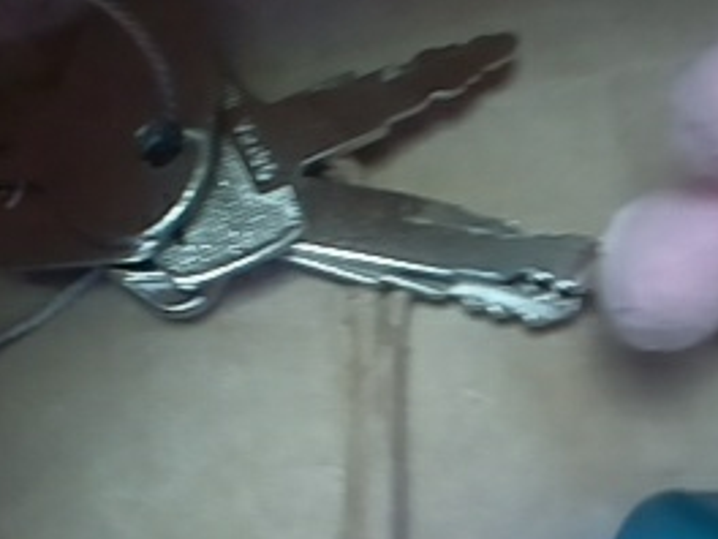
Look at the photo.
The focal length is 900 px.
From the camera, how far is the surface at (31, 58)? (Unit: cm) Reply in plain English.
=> It's roughly 10.8 centimetres from the lens.
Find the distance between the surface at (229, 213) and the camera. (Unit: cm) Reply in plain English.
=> 10.6 centimetres or so.
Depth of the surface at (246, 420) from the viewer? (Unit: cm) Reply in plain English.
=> Its depth is about 10.3 centimetres.
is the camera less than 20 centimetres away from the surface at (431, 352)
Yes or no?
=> Yes
